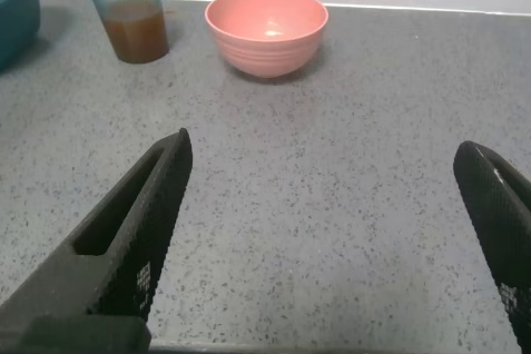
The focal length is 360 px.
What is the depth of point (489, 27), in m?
0.588
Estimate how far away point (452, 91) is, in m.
0.457
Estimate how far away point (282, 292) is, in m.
0.269
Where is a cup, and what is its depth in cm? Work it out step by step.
Location: (126, 11)
Opposite edges: (98, 14), (161, 5)
Size in the image = sqrt((161 - 98)**2 + (14 - 5)**2) = 64 px
Real size ~ 7.4 cm
Depth = focal length * real size / size in the image = 360 * 7.4 / 64 = 41.6 cm
